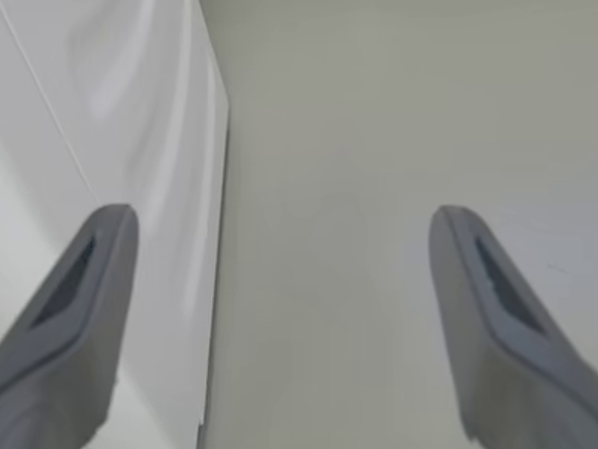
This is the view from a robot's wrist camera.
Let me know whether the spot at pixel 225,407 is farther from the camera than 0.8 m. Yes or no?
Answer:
no
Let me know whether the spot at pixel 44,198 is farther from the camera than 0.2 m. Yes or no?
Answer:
yes
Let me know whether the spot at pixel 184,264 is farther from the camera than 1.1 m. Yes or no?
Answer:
no
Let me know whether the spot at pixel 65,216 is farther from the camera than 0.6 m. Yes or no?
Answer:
no
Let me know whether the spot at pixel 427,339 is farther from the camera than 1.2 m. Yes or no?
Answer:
no
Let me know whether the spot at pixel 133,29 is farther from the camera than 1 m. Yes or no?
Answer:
no
